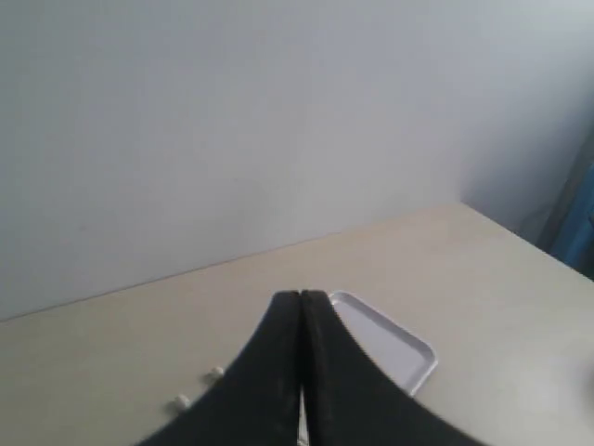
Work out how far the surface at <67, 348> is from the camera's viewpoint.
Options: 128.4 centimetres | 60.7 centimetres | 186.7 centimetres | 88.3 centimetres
60.7 centimetres
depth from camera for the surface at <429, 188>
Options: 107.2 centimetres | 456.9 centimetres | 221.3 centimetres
107.2 centimetres
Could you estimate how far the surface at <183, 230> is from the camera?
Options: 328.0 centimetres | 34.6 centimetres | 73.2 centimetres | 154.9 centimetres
73.2 centimetres
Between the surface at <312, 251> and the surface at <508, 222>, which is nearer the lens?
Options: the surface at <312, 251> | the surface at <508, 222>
the surface at <312, 251>
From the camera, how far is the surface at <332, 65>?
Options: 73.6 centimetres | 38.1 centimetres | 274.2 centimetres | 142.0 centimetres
73.6 centimetres
